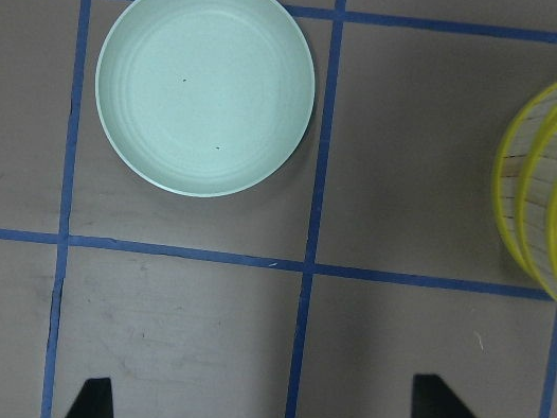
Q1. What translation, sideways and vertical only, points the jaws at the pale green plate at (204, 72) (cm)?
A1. left: 2.8 and up: 15.6

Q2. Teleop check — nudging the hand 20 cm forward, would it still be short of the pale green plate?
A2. yep

